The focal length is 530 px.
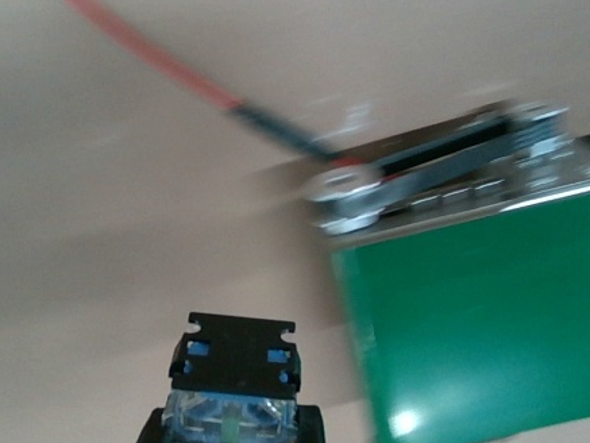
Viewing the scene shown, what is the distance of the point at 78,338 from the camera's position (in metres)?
0.322

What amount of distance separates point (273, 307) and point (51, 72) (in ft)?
0.594

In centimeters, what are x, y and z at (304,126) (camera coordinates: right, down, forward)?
(0.5, -5.0, 27.6)

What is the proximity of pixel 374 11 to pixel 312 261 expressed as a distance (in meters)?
0.141

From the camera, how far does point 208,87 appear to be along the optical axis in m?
0.261

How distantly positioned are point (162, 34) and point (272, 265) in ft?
0.463

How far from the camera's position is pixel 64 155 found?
268 millimetres

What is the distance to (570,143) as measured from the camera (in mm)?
265

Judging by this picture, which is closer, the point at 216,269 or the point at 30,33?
the point at 30,33

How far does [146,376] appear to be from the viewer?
342mm

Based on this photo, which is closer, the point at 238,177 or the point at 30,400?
the point at 238,177

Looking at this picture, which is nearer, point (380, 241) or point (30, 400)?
point (380, 241)

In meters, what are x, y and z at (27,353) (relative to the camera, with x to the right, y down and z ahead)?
(-0.171, 0.084, 0.322)

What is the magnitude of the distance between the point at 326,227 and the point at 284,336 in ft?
0.261

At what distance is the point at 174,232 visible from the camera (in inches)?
11.64

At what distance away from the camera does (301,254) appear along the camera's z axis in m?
0.312

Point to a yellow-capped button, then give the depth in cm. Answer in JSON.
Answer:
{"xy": [231, 430], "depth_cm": 13.6}

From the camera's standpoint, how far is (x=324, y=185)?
230 mm
